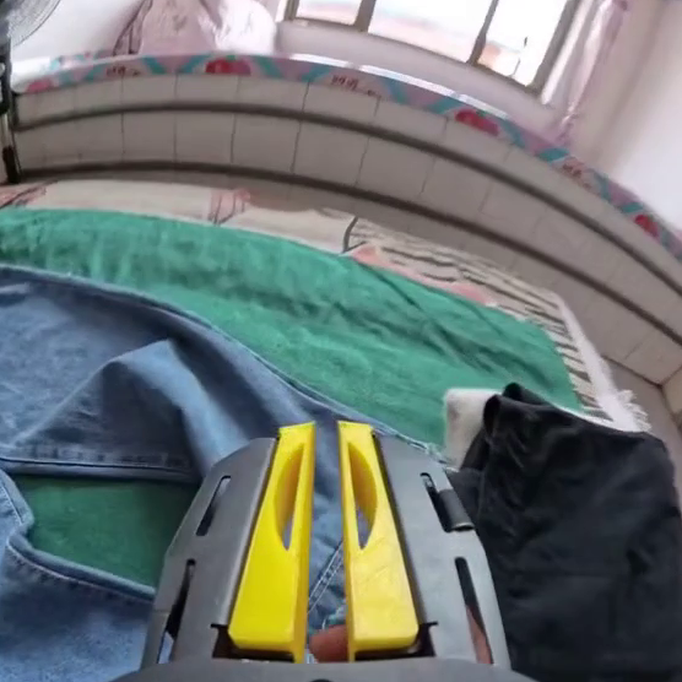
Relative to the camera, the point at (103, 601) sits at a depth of 19.7 cm.
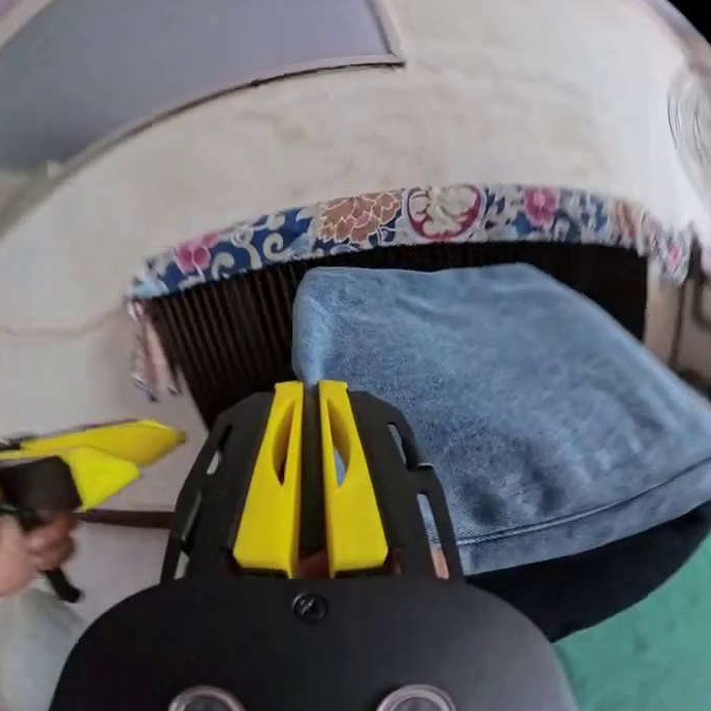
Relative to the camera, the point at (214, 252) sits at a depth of 68.8 cm.
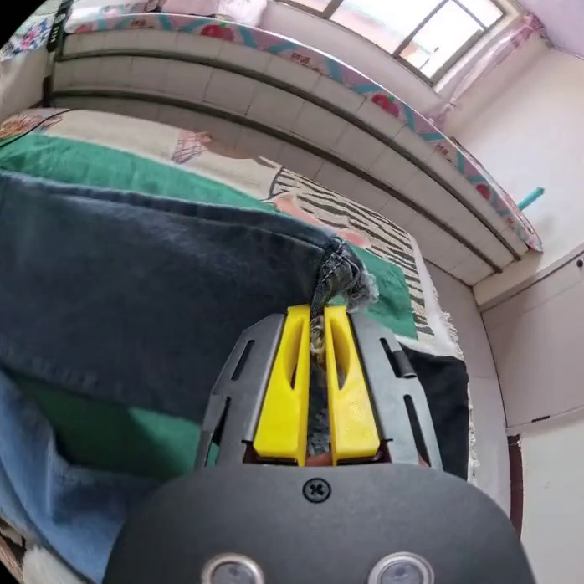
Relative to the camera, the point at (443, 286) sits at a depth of 183.2 cm.
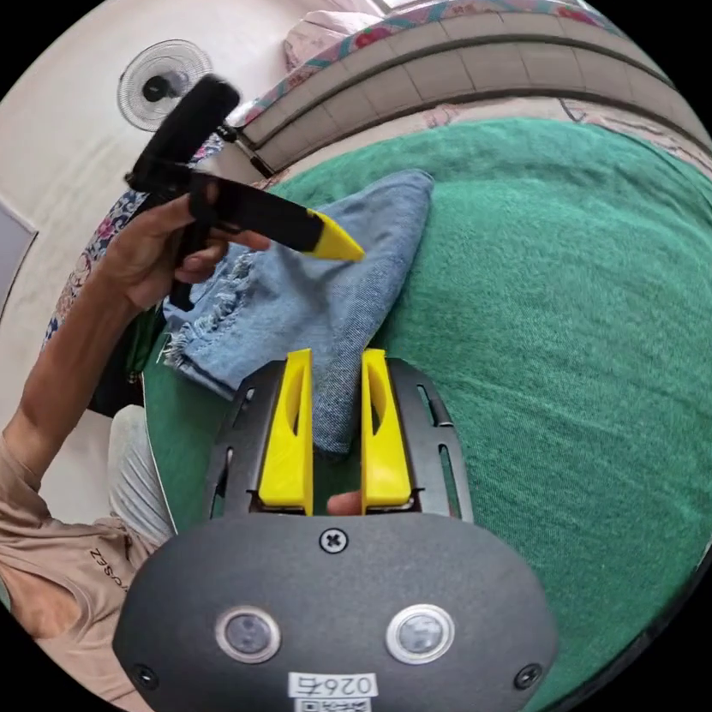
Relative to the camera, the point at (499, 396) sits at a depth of 15.1 cm.
